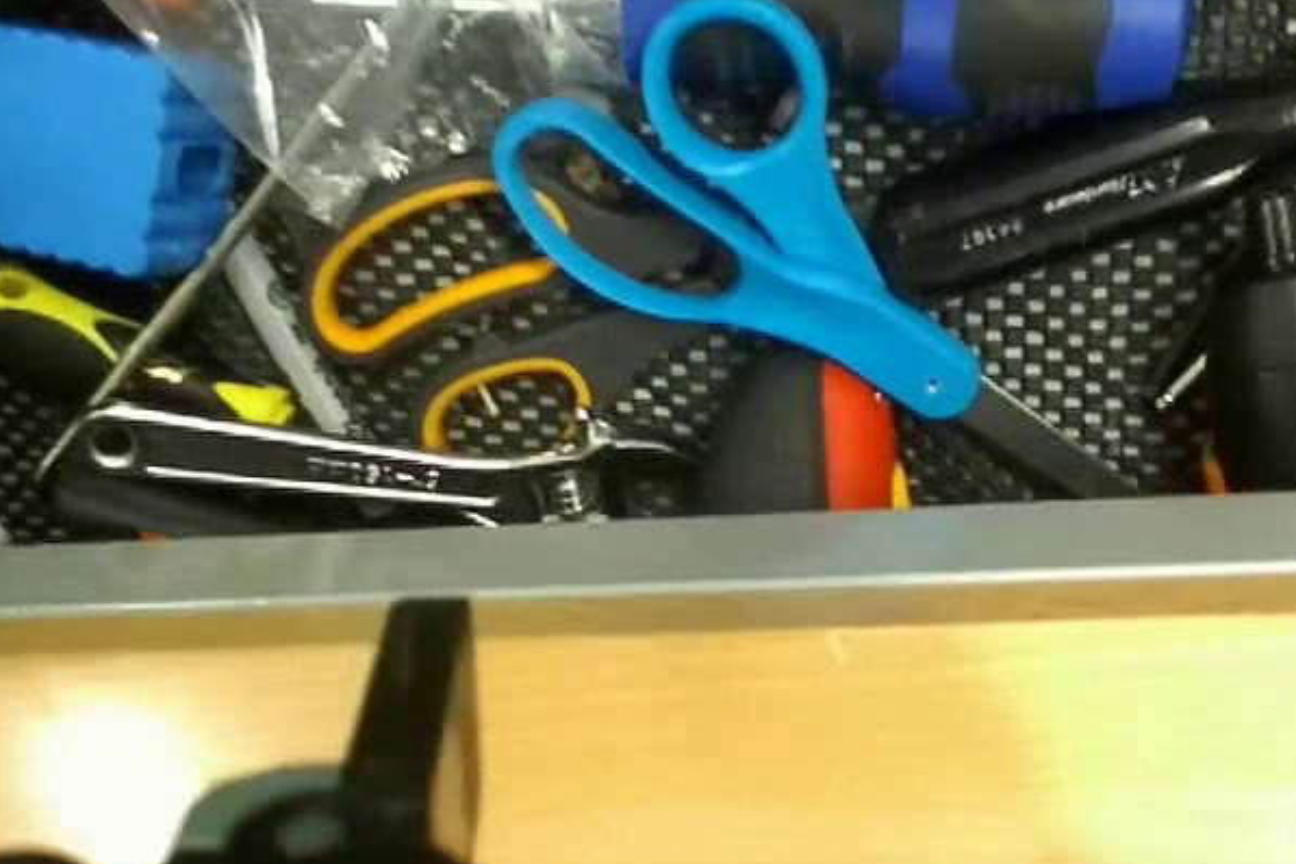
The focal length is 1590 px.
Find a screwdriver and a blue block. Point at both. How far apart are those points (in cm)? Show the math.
Screwdriver: pixel (1066, 185), depth ≈ 38.3 cm
Blue block: pixel (72, 153), depth ≈ 38.1 cm
Gap across the image ≈ 23.8 cm
Depth gap = 38.3 − 38.1 = 0.2 cm
Straight-line distance = √(gap across the image² + depth gap²) = √(23.8² + 0.2²) = 23.8 cm
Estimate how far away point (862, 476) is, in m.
0.390
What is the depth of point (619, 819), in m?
0.311
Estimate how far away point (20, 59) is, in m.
0.377
